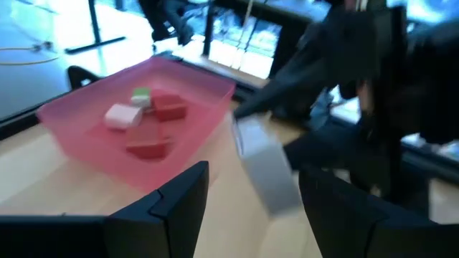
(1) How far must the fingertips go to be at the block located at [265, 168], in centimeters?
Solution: 2 cm.
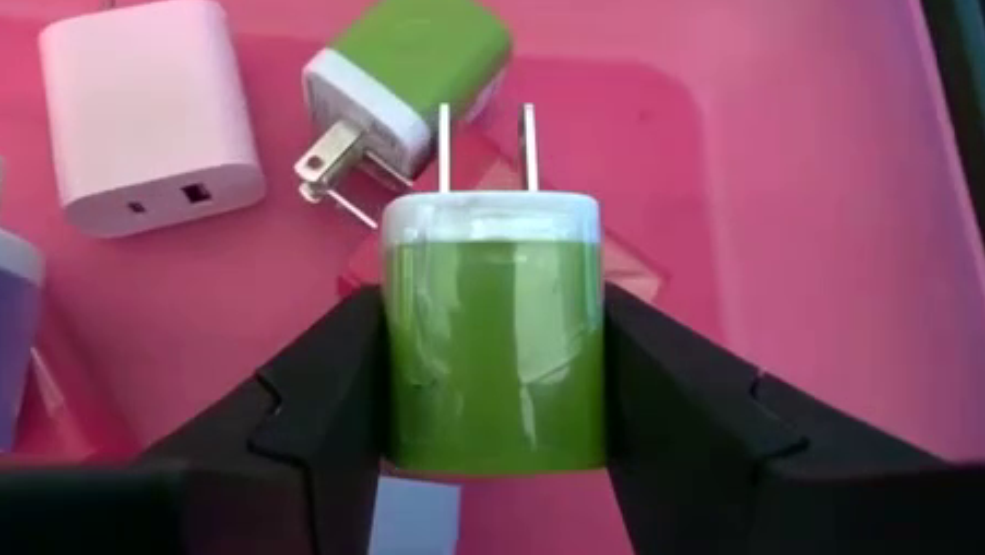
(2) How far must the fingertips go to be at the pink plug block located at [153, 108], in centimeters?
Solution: 9 cm.
